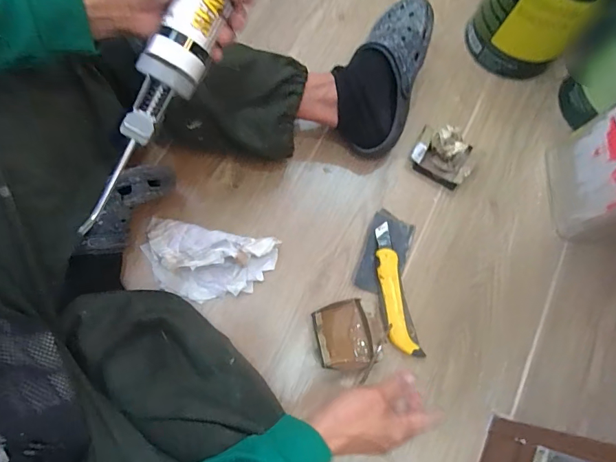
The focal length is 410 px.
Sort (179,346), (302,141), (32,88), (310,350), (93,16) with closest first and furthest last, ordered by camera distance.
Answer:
(93,16)
(32,88)
(179,346)
(310,350)
(302,141)

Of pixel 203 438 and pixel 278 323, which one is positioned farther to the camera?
pixel 278 323

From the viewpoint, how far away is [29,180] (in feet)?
1.405

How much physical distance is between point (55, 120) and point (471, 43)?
0.652m

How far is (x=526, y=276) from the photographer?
620mm

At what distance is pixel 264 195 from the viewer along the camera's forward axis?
0.618 m

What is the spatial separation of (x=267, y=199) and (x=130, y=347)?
0.907 ft

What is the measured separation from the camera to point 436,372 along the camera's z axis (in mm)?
570

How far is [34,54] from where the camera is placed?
0.342m

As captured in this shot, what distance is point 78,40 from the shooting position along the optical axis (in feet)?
1.138

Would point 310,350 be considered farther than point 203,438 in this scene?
Yes

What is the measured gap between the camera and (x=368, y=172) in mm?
647

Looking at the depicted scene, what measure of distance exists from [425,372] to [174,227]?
39.5 centimetres

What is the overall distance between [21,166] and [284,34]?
45.2 cm

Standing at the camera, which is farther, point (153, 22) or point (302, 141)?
point (302, 141)

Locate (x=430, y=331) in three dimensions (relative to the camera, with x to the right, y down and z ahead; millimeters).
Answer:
(170, 140, 589)

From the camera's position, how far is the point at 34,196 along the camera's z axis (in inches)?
16.98

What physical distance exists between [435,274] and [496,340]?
0.386 feet

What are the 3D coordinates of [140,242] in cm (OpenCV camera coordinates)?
(-23.8, 1.6, 57.1)

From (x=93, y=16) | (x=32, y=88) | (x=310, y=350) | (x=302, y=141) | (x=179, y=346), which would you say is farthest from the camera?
(x=302, y=141)

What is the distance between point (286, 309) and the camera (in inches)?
22.65

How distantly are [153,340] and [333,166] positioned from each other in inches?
14.20

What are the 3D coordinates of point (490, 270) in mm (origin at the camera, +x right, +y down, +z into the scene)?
(265, 58, 621)
